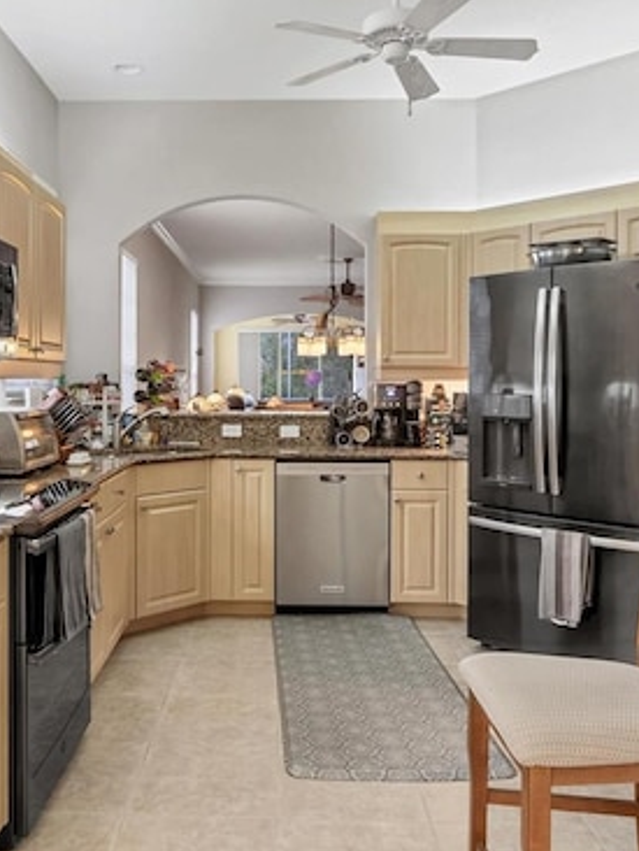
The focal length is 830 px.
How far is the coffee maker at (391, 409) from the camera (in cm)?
485.9
